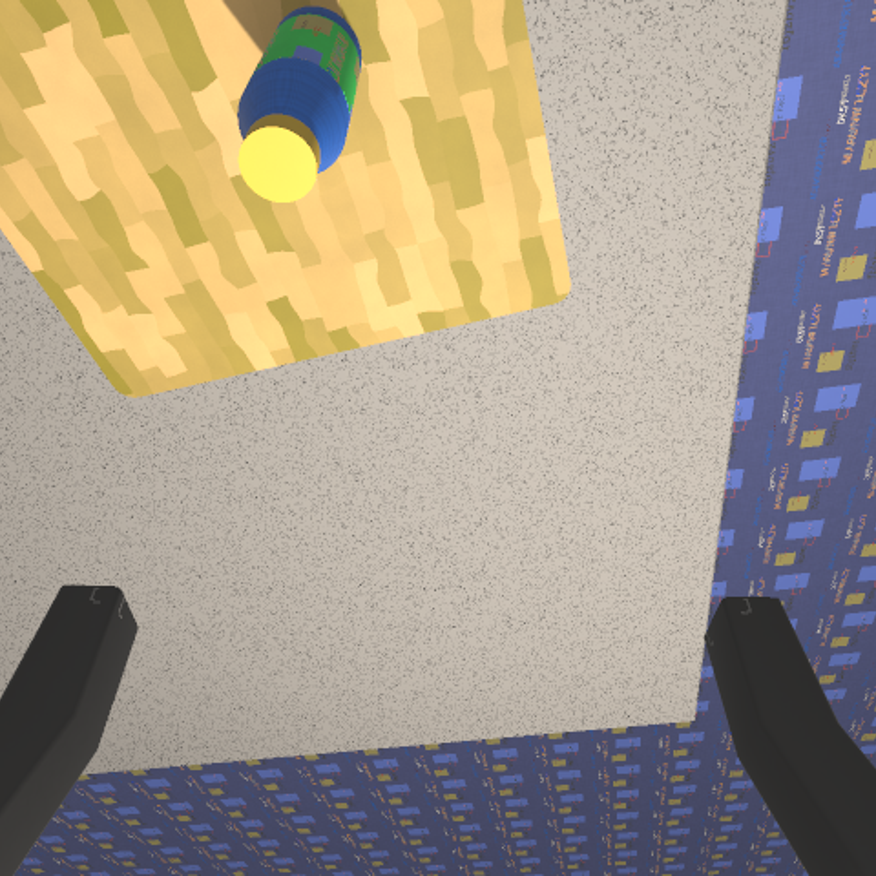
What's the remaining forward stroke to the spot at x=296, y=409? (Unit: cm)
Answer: About 34.6 cm.
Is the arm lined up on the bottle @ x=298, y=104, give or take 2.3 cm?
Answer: No.
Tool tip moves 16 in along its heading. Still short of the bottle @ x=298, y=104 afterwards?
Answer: No.
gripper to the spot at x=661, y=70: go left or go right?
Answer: Right.
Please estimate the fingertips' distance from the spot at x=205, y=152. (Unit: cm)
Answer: About 38.0 cm.
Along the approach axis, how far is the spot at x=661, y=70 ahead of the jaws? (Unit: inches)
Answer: About 13.9 in.
